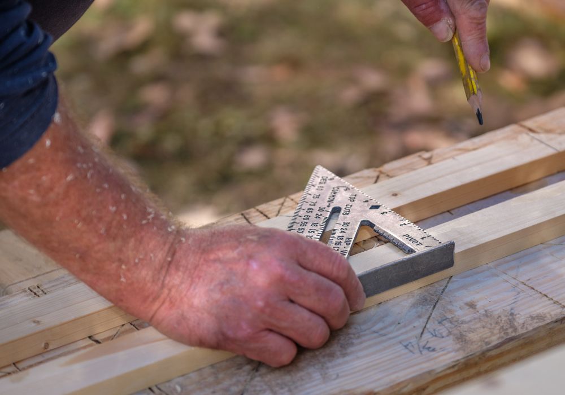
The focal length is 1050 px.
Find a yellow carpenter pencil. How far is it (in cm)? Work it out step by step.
Position in the image: (468, 79)
Opposite edges: (456, 31), (482, 123)
Span in pixels = sqrt((482 - 456)**2 + (123 - 31)**2) = 96 px
Actual span ~ 5.5 cm
Depth = focal length * actual span / span in pixels = 1050 * 5.5 / 96 = 60.2 cm
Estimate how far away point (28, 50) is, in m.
0.47
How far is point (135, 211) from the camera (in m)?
0.50
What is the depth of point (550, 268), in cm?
55.3
